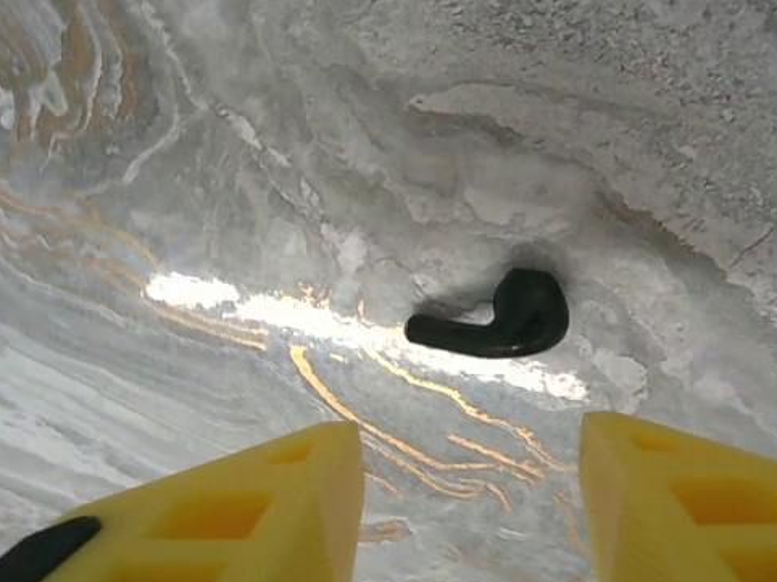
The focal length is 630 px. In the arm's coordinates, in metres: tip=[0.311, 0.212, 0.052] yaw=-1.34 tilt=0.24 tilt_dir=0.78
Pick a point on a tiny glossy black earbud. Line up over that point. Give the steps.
Tiny glossy black earbud: at (531, 310)
Where the gripper would land: (489, 347)
Offset right in the image ≈ 0.008 m
Offset up in the image ≈ 0.008 m
Image right, in the arm's axes = (cos(yaw), sin(yaw)) = (cos(-1.34), sin(-1.34)) = (0.229, -0.973)
Image up, in the arm's axes = (-sin(yaw), cos(yaw)) = (0.973, 0.229)
Move = offset right × image right + offset up × image up = 0.008 × (0.229, -0.973) + 0.008 × (0.973, 0.229) = (0.010, -0.006) m
New position = tip + move = (0.311, 0.212) + (0.010, -0.006) = (0.321, 0.206) m
Distance to move = √(0.010² + (-0.006)²) = 0.012 m
Lined up before the move (within 0.02 m)? 0.012 < 0.02, so yes
